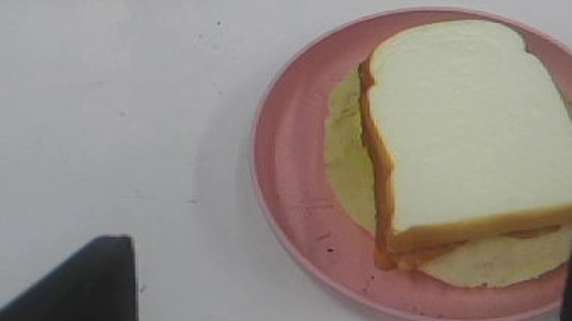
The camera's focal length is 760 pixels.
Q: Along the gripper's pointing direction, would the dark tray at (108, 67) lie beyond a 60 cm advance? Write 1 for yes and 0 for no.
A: I can't see the dark tray here.
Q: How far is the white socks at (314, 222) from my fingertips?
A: The camera can't see the white socks from here.
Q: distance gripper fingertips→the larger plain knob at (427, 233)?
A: I'd need a view that shows the larger plain knob, and this one doesn't.
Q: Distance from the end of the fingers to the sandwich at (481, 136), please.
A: 26.5 cm
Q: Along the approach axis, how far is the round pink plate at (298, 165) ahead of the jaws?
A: 27.7 cm
